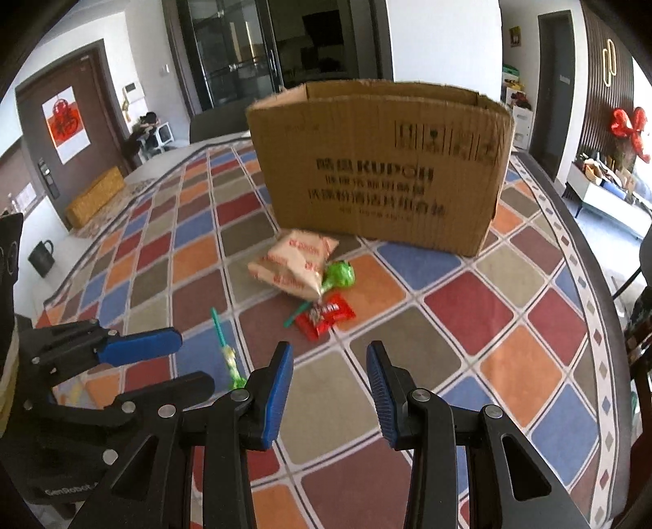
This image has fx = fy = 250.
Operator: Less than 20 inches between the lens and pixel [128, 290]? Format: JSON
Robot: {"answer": true}
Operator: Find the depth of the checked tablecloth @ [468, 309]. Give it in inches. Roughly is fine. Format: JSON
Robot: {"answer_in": 8}
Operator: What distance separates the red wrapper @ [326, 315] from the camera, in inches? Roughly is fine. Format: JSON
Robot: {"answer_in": 8}
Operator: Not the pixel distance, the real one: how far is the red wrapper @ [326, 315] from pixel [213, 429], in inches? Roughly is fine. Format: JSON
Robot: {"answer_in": 5}
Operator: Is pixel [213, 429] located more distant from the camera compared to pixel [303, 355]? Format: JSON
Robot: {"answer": false}
